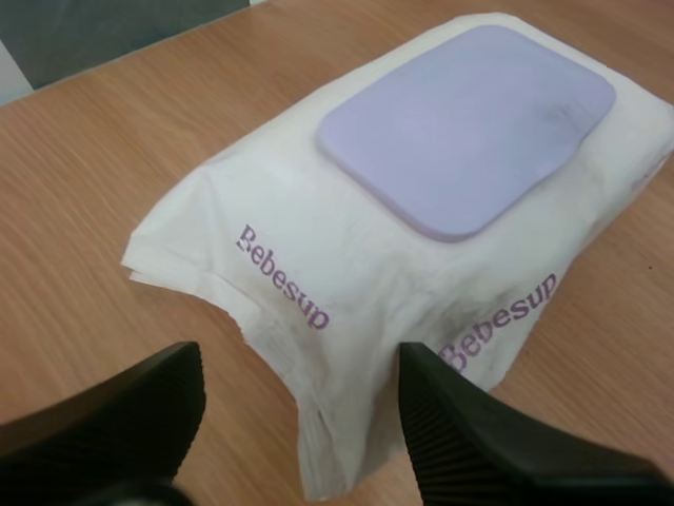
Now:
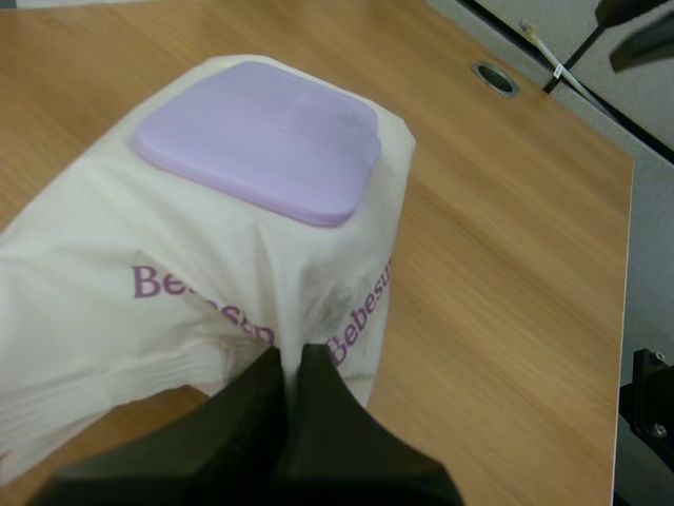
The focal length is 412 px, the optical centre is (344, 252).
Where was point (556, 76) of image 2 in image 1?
out of view
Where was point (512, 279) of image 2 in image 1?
out of view
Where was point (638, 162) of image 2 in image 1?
out of view
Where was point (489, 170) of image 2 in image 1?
out of view
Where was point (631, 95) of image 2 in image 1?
out of view
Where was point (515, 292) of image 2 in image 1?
out of view
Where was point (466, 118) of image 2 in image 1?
out of view
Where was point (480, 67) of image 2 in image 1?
out of view
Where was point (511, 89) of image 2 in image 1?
out of view
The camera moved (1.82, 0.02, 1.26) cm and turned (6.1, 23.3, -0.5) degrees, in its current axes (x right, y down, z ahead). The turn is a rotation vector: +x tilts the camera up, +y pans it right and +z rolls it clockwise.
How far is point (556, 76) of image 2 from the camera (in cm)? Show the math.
Same point in image 1: out of view, so can't triangulate
Estimated depth ≈ 58.1 cm
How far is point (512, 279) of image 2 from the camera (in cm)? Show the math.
Same point in image 1: out of view, so can't triangulate
Estimated depth ≈ 29.1 cm
